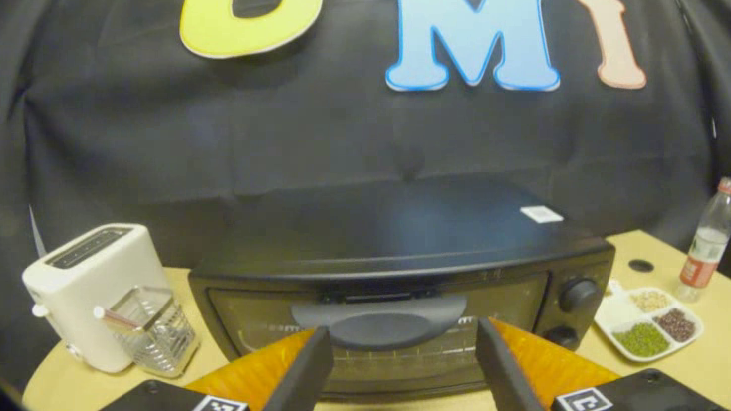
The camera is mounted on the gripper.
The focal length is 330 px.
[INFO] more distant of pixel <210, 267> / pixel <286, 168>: pixel <286, 168>
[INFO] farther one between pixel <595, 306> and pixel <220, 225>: pixel <220, 225>
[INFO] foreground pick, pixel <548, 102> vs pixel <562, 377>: pixel <562, 377>
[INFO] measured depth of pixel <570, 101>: 21.7 inches
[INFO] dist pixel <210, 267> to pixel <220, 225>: 16.0 inches
